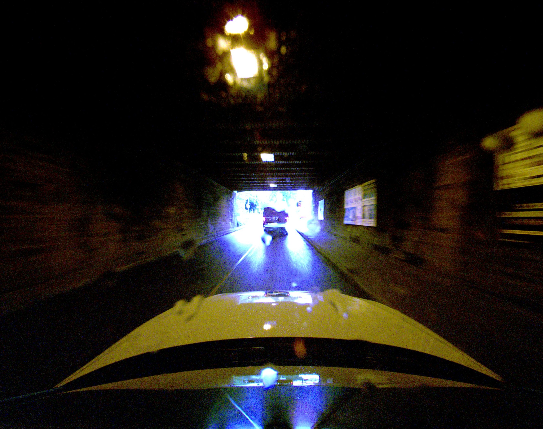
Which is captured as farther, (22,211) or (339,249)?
(339,249)

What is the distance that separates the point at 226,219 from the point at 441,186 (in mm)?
16787

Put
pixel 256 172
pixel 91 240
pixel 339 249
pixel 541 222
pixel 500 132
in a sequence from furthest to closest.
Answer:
pixel 256 172
pixel 339 249
pixel 91 240
pixel 500 132
pixel 541 222

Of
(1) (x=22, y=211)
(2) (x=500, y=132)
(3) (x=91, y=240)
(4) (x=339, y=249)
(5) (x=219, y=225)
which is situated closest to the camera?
(2) (x=500, y=132)

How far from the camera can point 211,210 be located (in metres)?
15.1

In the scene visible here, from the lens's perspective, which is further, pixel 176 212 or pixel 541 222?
pixel 176 212

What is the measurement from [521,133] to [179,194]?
11278 millimetres

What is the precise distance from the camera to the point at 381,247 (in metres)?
7.07

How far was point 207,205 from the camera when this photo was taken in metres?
14.3

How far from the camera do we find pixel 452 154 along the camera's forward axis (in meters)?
4.26

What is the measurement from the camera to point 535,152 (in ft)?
9.29

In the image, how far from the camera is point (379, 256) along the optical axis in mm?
6431

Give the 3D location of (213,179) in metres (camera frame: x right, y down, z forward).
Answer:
(-5.24, -2.81, 17.25)

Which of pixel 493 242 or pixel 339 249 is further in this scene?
pixel 339 249

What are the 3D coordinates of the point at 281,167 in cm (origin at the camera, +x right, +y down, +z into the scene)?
(38, -283, 1269)

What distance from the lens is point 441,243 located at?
451 centimetres

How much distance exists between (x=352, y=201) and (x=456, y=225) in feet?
19.6

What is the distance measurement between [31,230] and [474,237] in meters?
8.63

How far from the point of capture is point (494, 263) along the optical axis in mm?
3371

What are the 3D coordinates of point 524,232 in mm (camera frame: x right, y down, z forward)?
(3559, 269, 2900)

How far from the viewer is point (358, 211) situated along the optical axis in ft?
30.3

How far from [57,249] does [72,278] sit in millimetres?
734

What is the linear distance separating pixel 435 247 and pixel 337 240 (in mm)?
5964
